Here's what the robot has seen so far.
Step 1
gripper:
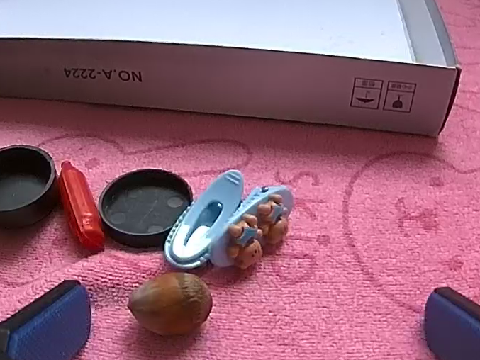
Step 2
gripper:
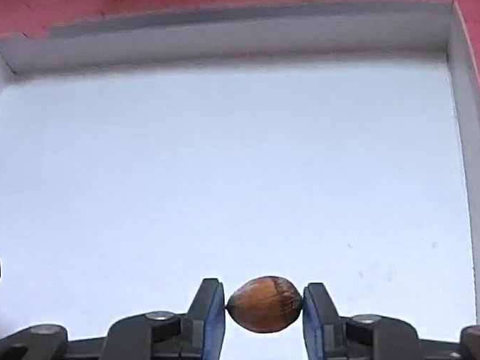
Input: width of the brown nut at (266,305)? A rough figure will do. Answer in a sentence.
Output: A gripper closing on the brown nut at (266,305) needs an opening of about 0.02 metres.
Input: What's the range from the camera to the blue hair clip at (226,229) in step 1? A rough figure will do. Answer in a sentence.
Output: The distance from the camera to the blue hair clip at (226,229) in step 1 comes out to 0.16 metres.
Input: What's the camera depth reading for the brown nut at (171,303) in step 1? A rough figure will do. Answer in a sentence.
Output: Seen from the camera, the brown nut at (171,303) in step 1 lies at a depth of 0.14 metres.
